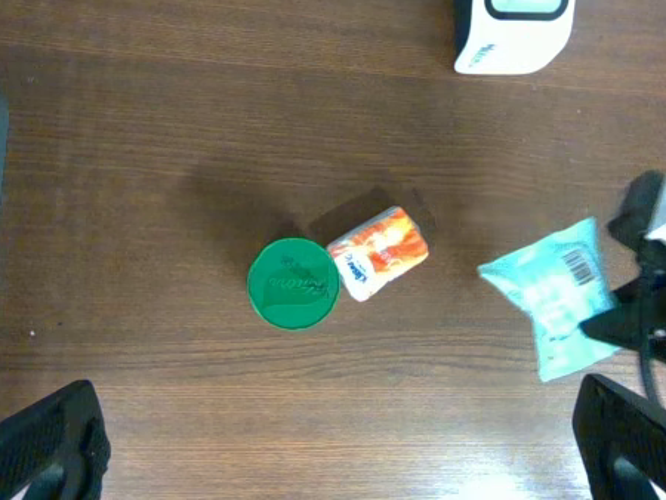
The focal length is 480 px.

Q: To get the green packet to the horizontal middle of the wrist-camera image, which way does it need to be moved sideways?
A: Left
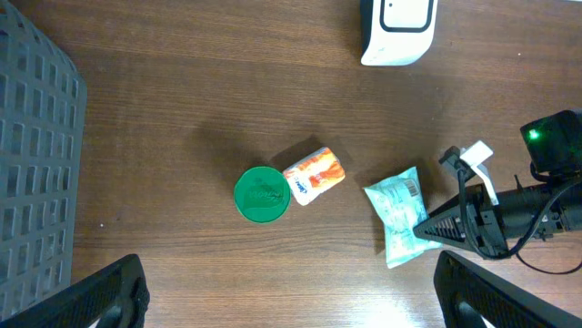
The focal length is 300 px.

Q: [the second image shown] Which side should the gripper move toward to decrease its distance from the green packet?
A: Right
